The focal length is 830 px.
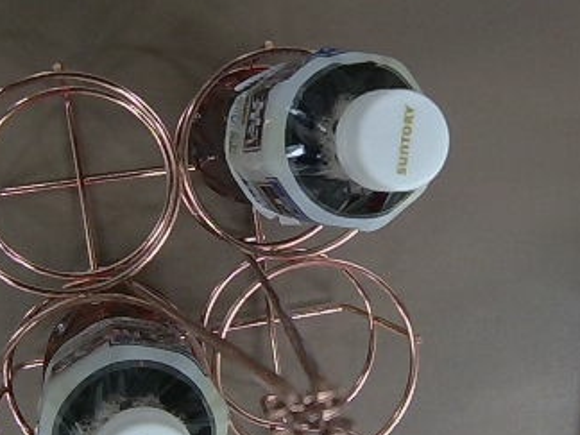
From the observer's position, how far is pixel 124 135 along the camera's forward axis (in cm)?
44.2

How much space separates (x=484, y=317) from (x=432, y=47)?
161 millimetres

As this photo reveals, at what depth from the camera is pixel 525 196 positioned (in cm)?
49.0

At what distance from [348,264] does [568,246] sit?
13.8 cm

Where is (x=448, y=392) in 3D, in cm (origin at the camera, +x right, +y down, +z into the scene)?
(9.4, 10.4, 49.3)

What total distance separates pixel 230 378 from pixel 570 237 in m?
0.219

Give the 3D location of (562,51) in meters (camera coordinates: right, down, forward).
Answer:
(0.160, -0.098, 0.485)

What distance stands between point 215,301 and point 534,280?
19.1cm

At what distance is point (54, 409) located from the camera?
0.265 metres

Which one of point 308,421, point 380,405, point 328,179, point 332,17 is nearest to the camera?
point 308,421

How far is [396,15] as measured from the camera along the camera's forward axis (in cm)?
46.3

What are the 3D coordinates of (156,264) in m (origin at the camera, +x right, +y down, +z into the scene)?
(-0.072, 0.025, 0.452)

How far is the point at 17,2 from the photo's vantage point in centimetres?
42.4

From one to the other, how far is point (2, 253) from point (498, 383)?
29.3 cm

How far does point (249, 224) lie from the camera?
1.505 ft

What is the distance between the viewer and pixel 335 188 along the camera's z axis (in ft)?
0.920

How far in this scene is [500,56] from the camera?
478mm

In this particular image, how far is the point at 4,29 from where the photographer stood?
0.425 meters

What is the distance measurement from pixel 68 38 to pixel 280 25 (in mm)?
111

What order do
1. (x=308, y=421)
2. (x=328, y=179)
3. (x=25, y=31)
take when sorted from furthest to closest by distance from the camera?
(x=25, y=31)
(x=328, y=179)
(x=308, y=421)

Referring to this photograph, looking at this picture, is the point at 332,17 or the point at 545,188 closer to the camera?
the point at 332,17

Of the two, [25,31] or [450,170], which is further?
[450,170]

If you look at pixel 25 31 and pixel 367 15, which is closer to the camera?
pixel 25 31
